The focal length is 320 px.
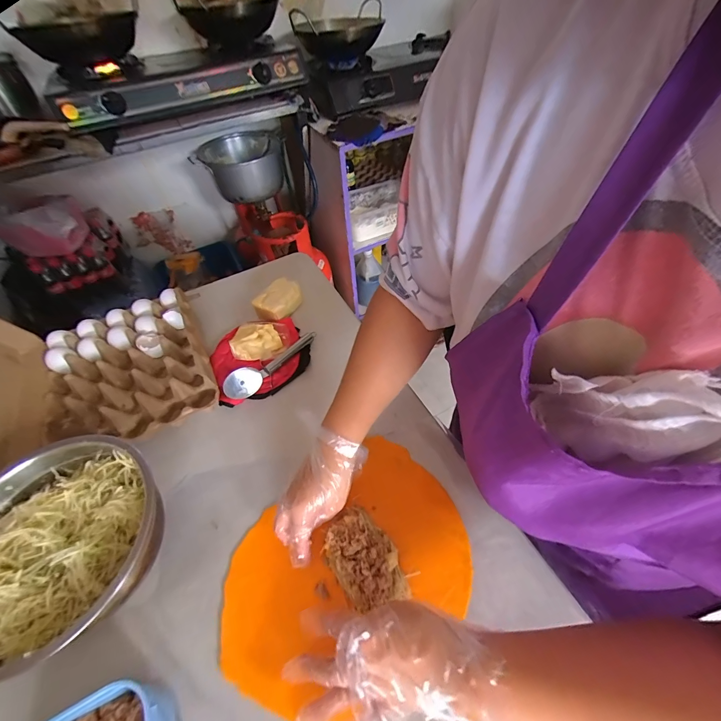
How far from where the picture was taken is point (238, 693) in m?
0.320

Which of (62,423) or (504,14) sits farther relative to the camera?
(62,423)

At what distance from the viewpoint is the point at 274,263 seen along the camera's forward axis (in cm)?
75.3

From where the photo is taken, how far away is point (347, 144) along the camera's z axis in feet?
3.286

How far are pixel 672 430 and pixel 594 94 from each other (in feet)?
0.527

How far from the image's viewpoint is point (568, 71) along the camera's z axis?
154 mm

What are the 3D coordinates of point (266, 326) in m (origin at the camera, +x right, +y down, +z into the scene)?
(-0.163, -0.059, 0.561)

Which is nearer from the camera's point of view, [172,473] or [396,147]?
[172,473]

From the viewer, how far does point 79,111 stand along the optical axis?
811 mm

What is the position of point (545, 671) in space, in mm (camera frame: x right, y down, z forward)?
(132, 223, 231)

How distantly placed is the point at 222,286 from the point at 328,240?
719 mm

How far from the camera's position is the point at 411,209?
283 millimetres

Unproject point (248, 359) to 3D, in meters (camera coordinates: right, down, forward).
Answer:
(-0.191, -0.002, 0.553)

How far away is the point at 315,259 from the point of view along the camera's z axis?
1309mm

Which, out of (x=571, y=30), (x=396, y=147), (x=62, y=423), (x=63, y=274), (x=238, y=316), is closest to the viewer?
(x=571, y=30)

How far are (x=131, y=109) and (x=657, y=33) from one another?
1150 mm

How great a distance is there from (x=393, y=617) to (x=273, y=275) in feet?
2.254

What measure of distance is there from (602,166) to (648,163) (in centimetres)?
2.1

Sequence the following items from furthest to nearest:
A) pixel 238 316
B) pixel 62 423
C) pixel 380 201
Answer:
pixel 380 201 > pixel 238 316 > pixel 62 423

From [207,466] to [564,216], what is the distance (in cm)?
49.5

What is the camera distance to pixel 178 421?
485mm

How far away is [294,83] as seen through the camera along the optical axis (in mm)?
1015

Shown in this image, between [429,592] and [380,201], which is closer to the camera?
[429,592]
